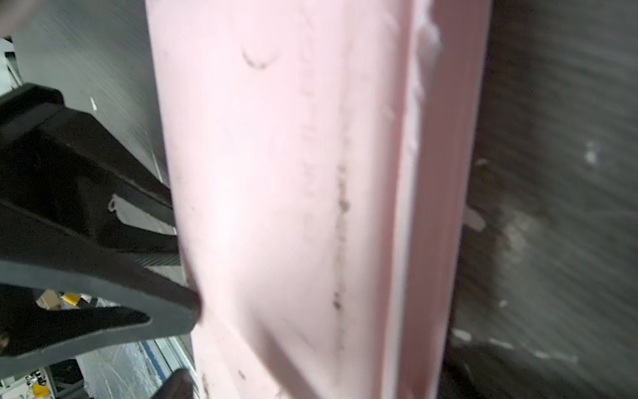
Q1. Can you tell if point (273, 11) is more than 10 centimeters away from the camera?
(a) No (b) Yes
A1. (a) No

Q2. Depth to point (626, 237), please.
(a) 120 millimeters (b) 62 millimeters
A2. (b) 62 millimeters

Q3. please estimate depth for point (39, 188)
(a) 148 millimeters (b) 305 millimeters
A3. (a) 148 millimeters

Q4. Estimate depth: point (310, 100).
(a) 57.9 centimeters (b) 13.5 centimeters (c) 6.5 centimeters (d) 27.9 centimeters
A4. (c) 6.5 centimeters

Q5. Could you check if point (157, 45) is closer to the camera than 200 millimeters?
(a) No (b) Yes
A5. (b) Yes

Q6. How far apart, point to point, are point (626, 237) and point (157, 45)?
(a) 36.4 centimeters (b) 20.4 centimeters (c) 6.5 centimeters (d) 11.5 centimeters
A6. (d) 11.5 centimeters

